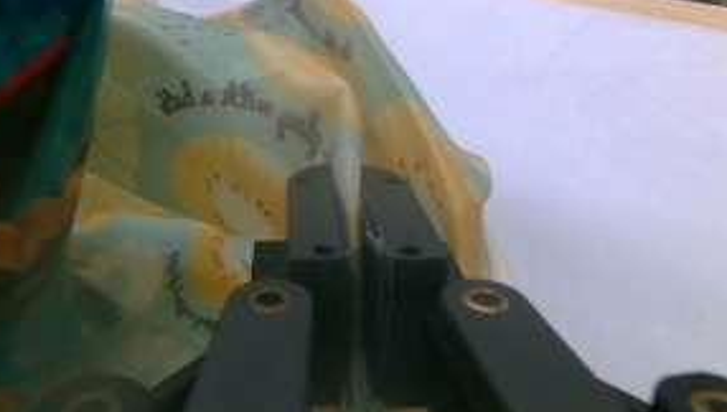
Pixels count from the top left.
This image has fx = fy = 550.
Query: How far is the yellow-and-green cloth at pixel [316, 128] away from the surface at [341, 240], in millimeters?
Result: 56 millimetres
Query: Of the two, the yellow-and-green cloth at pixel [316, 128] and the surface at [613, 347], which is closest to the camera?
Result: the yellow-and-green cloth at pixel [316, 128]
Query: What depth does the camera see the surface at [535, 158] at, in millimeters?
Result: 273 millimetres
